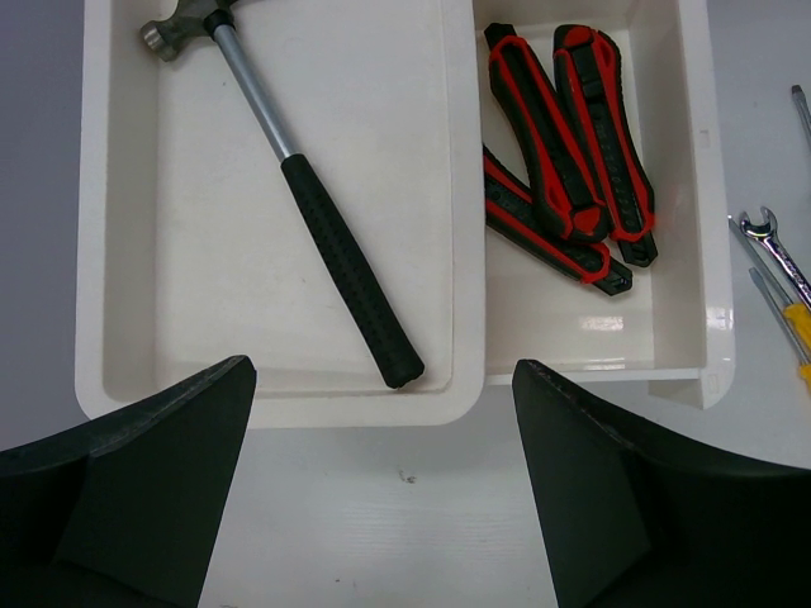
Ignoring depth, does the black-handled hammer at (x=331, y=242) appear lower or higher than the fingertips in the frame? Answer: In the frame, the black-handled hammer at (x=331, y=242) appears higher than the fingertips.
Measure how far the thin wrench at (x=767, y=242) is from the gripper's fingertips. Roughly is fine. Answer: Around 44 cm, I'd say.
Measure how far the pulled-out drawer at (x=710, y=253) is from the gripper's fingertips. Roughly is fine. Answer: Around 19 cm, I'd say.
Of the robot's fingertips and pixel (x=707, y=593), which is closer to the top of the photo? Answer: The robot's fingertips are closer to the top edge than pixel (x=707, y=593).
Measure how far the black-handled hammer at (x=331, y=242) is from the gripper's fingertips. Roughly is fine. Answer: Around 11 cm, I'd say.
